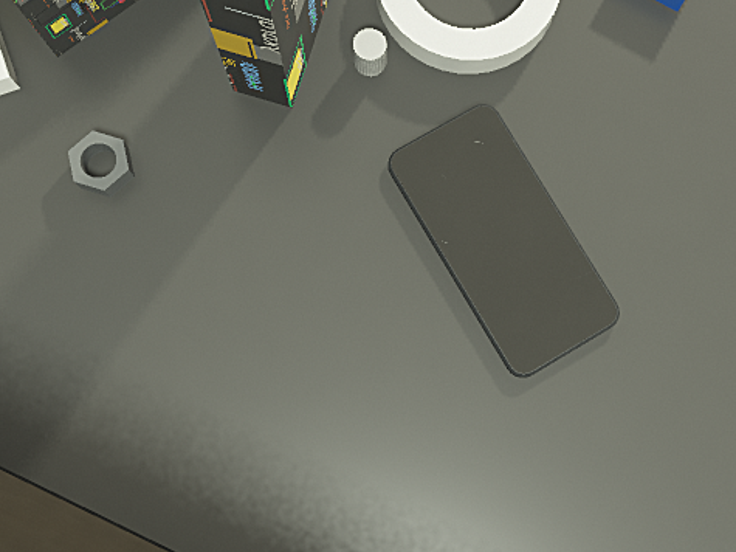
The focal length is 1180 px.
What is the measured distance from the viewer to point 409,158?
707mm

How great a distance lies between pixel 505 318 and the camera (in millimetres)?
689

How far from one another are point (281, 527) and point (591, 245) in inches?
9.66

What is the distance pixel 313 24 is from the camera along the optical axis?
70.7 centimetres

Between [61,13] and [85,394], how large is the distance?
21.9 cm

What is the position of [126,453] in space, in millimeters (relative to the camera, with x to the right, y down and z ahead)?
(-137, 101, 686)

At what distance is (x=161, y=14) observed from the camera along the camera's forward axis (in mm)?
733

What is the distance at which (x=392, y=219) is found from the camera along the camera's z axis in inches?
27.90

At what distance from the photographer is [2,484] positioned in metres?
1.208

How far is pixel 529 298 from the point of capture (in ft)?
2.267

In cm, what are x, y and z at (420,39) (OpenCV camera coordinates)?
(3.2, -14.1, 70.3)

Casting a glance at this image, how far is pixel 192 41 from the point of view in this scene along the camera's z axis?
28.73 inches
